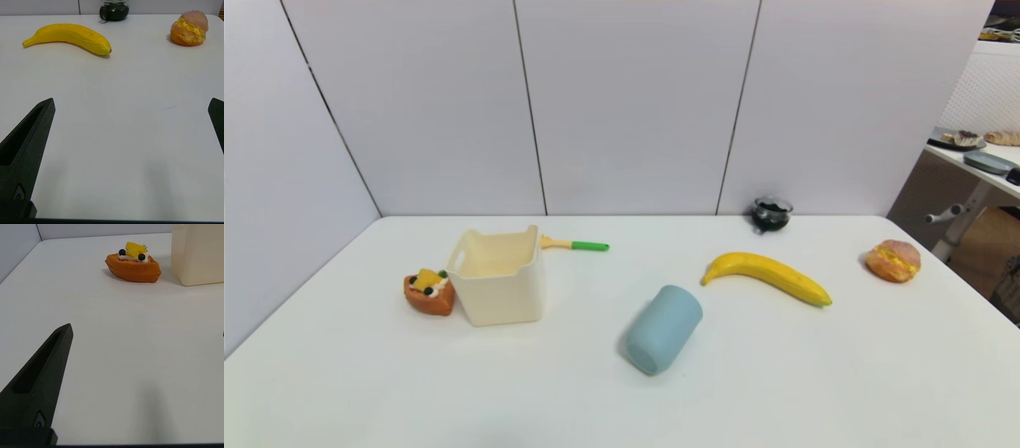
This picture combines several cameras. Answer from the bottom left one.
How far from the camera would you say the triangle bread near (132, 267) is, in metres? Leave out the unit.
Answer:
0.354
How far from the camera would you say the bin near (212, 253) is, in metres? Leave out the unit.
Answer:
0.300
How far from the camera would you say pixel (137, 407) is, in metres? Leave out the unit.
Answer:
0.191
How far from the camera would you say pixel (210, 272) is, in metres? Leave out the unit.
Answer:
0.324
How far from the camera would you say pixel (212, 352) is, in metres? Leave out the unit.
Answer:
0.228
How far from the camera would you say pixel (35, 389) is, in metres? Leave out the unit.
Answer:
0.077
